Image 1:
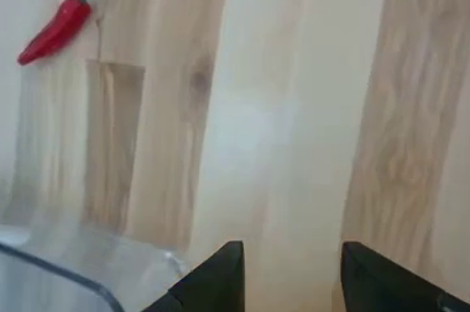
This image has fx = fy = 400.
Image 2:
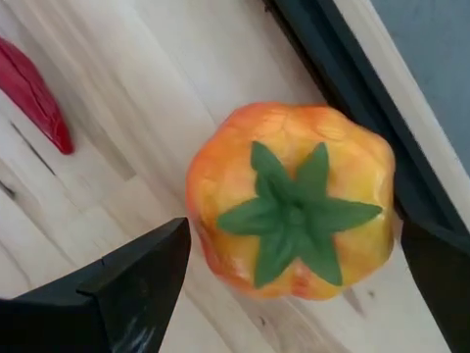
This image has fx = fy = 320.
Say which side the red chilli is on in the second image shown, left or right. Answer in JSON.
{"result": "left"}
